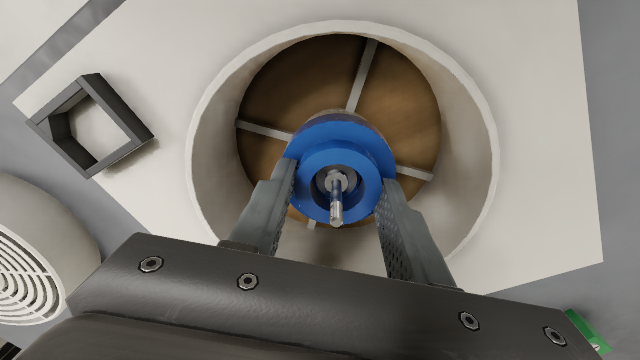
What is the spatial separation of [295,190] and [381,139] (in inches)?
2.12

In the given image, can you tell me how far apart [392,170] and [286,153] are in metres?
0.06

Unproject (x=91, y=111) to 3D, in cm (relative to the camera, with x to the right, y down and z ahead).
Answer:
(-11.2, -3.4, 12.9)

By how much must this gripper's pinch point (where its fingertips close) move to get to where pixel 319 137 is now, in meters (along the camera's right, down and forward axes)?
(-0.010, -0.025, -0.010)

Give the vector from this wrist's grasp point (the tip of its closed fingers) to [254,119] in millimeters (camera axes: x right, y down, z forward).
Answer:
(-56, -45, 36)

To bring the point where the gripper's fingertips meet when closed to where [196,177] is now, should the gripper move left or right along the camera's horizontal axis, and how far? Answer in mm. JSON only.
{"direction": "left", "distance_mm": 75}

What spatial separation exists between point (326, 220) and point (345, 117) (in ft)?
0.19

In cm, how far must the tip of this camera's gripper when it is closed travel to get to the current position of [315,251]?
7.6

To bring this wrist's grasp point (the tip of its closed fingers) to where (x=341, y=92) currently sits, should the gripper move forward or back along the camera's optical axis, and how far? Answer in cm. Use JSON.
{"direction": "forward", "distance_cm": 2.4}

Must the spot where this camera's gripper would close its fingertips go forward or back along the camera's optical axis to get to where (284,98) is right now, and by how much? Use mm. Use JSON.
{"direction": "forward", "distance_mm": 28}

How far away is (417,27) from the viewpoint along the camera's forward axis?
10.5 cm

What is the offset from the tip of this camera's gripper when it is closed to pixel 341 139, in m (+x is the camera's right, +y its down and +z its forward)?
(0.002, -0.024, -0.010)

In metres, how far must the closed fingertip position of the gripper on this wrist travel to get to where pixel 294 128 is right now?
0.06

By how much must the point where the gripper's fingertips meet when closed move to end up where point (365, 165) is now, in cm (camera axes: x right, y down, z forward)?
(1.4, -0.9, -1.8)

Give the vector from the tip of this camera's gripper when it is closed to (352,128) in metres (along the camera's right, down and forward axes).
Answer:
(0.008, -0.029, -0.013)

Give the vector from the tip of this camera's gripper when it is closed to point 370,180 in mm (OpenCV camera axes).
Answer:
(17, -2, -14)

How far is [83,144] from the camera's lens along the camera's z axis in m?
0.14

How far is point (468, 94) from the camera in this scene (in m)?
0.11

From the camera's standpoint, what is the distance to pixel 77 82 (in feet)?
0.37

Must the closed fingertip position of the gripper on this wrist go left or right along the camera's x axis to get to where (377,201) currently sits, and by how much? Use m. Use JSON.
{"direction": "right", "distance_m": 0.022}
